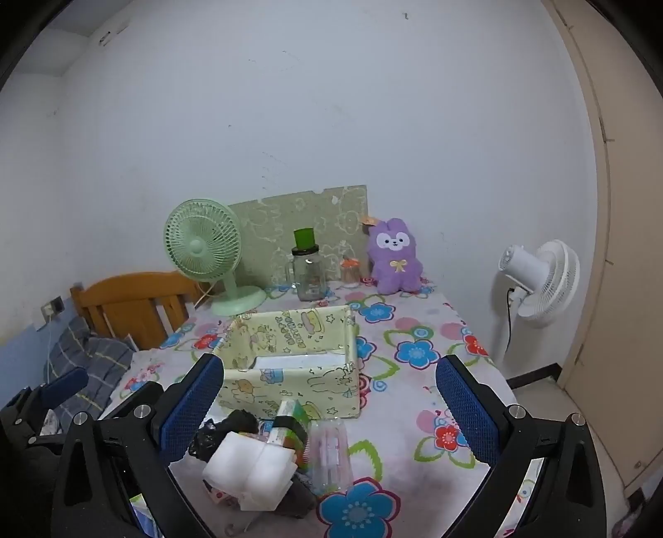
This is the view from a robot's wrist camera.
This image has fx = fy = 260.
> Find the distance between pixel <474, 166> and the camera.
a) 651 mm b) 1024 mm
a) 651 mm
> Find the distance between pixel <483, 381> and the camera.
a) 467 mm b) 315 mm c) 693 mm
b) 315 mm
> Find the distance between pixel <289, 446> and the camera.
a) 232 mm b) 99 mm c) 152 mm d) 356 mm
a) 232 mm
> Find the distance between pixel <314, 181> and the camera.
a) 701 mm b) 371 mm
a) 701 mm
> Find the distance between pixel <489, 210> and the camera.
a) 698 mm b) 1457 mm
a) 698 mm
